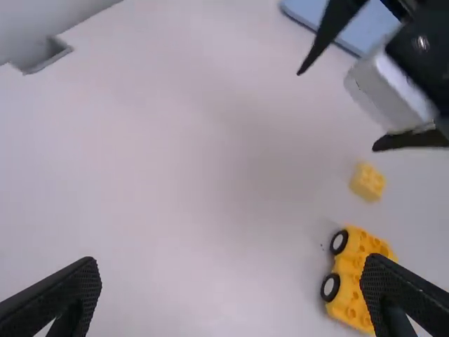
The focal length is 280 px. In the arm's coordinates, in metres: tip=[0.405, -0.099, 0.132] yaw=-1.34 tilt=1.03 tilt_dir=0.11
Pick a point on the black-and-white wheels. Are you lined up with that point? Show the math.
Black-and-white wheels: at (330, 286)
Going straight down, the gripper lands at: (194, 312)
Gap right in the image ≈ 0.128 m
Gap up in the image ≈ 0.022 m
Image right, in the arm's axes = (cos(yaw), sin(yaw)) = (cos(-1.34), sin(-1.34)) = (0.229, -0.973)
Image up, in the arm's axes = (-sin(yaw), cos(yaw)) = (0.973, 0.229)
Move = gap right * image right + gap up * image up = 0.128 * (0.229, -0.973) + 0.022 * (0.973, 0.229) = (0.051, -0.120) m
Goal = tip + move = (0.405, -0.099) + (0.051, -0.120) = (0.456, -0.219) m
Distance to move = sqrt(0.051^2 + (-0.120)^2) = 0.130 m
Lined up (within 0.02 m)? 0.130 >= 0.02, so no
